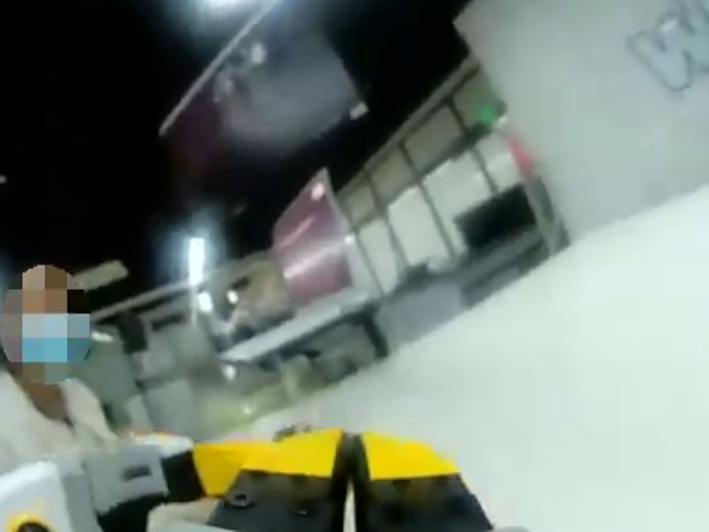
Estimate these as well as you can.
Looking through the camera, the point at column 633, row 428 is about 7.2 inches away.
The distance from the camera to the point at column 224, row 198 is 34.3 inches.
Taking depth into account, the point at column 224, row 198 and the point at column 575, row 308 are 29.5 inches apart.
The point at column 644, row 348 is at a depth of 10.6 inches.
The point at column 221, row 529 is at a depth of 2.3 inches.
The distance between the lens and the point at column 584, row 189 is 95.5 inches.
